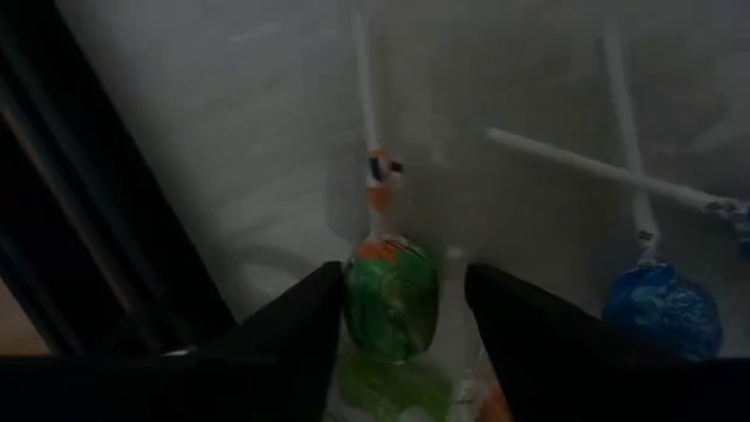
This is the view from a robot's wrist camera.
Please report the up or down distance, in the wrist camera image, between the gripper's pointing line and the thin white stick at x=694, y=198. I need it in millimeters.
up by 30 millimeters
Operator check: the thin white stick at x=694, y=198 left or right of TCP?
right
